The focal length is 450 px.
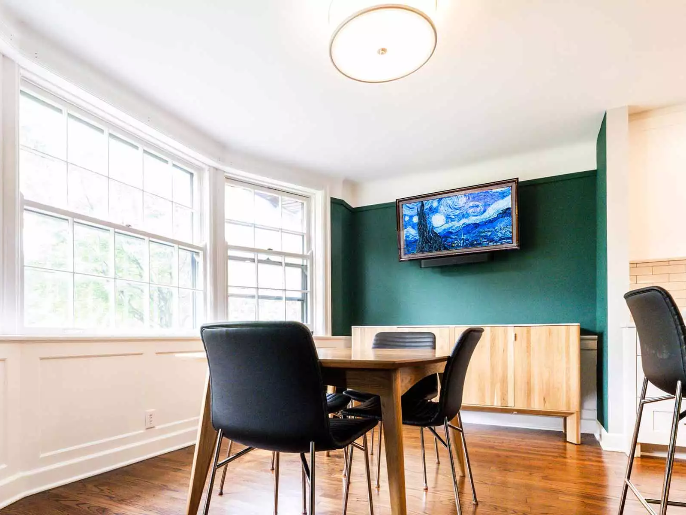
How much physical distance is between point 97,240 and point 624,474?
355 centimetres

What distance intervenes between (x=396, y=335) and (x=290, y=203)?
2.19 metres

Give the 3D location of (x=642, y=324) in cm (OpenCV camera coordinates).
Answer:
(111, 25, 162)

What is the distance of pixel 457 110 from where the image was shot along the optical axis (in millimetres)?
3303

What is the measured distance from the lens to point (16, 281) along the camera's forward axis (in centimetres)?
241

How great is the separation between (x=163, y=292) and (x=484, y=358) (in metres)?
2.62

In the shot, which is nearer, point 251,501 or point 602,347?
point 251,501

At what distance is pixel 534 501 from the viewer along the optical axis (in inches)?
83.3

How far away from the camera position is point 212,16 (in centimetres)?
228

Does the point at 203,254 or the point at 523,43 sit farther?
the point at 203,254

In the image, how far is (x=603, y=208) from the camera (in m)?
3.38

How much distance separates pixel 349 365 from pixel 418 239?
10.0 ft

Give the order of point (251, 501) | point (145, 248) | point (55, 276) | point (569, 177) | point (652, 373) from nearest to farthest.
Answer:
point (652, 373)
point (251, 501)
point (55, 276)
point (145, 248)
point (569, 177)

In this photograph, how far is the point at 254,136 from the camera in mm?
3801

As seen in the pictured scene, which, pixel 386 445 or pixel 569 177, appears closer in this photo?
pixel 386 445

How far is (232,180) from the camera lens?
4205 millimetres

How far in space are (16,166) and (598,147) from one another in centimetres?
412

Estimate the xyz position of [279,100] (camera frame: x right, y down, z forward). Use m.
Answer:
(-0.45, -1.11, 3.17)

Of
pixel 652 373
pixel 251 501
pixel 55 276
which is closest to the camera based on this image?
pixel 652 373

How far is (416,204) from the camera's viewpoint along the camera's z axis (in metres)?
4.50

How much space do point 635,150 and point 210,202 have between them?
11.2 ft

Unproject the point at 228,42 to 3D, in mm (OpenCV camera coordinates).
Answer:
(-635, -1193, 2499)

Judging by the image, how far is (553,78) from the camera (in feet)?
9.29
